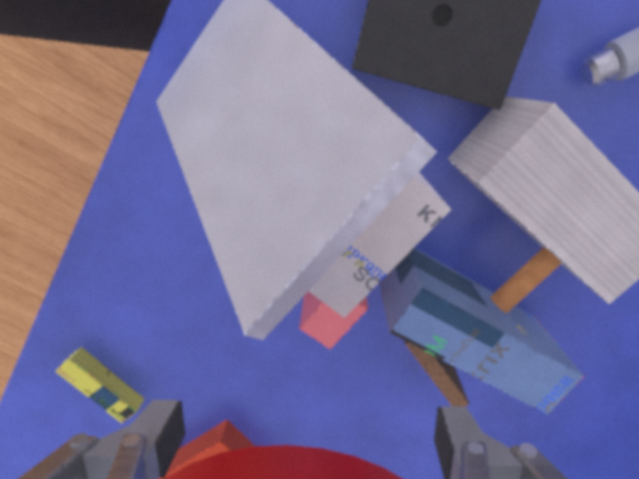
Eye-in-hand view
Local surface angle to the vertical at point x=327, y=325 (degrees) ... 90 deg
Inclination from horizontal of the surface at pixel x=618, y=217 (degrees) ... 0 deg
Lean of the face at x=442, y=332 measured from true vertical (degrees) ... 90 deg
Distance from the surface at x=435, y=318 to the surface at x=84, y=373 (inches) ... 8.8 inches
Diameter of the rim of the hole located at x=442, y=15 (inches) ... 0.4 inches
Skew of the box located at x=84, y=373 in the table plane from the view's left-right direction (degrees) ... 50 deg
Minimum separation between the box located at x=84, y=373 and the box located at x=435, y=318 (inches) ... 7.2 inches
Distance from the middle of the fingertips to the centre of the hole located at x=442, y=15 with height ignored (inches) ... 5.7 inches
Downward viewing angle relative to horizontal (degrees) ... 71 deg
